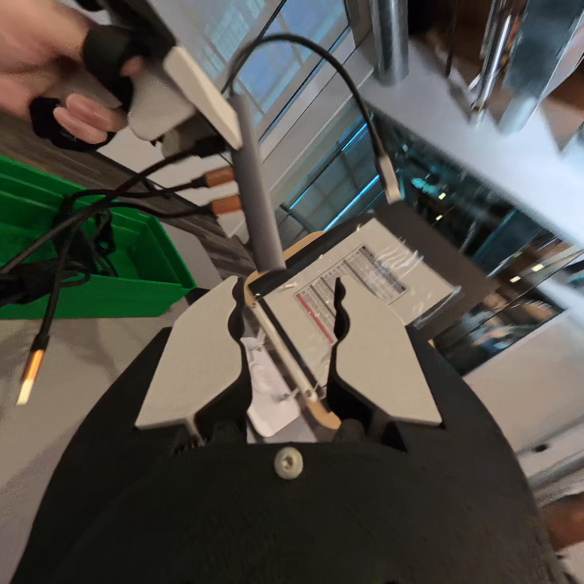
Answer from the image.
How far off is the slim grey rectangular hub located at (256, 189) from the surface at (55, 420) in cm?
Roughly 32.4 cm.
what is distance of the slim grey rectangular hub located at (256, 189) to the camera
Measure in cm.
Estimated at 17.3 cm.
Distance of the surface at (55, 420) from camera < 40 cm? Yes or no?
Yes
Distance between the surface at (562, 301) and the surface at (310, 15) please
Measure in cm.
~423.7 cm
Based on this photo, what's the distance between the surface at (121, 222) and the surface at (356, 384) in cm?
About 57.1 cm.
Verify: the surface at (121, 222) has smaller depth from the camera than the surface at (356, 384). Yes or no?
No
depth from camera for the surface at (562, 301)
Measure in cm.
Roughly 290.0 cm.
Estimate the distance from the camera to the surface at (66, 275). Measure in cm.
Approximately 27.3 cm.
